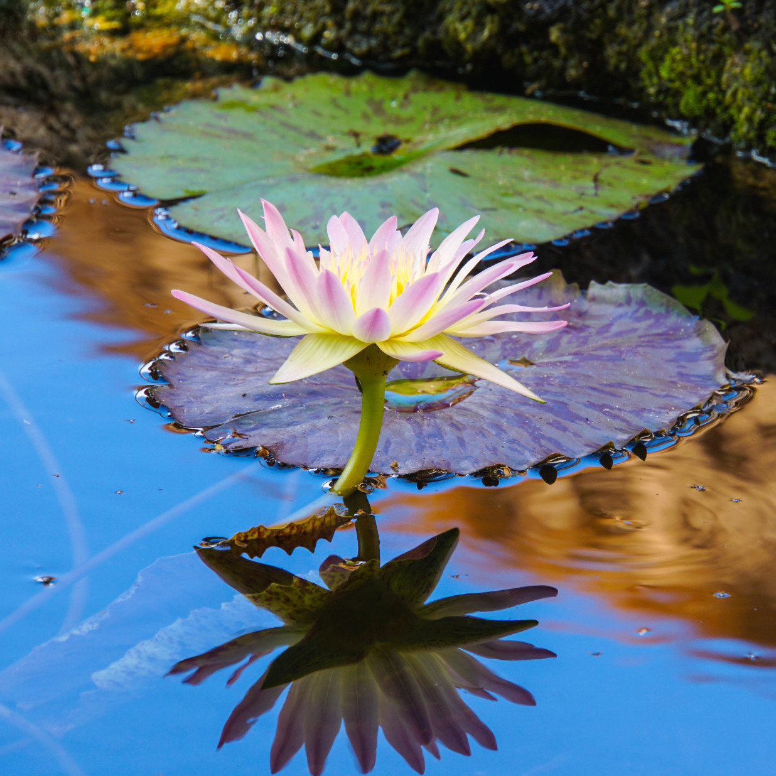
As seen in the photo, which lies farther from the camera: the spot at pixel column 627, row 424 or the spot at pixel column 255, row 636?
The spot at pixel column 627, row 424
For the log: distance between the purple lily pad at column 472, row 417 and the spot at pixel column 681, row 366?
About 8.1 cm
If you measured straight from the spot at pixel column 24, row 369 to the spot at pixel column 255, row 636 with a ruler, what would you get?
About 16.7 cm
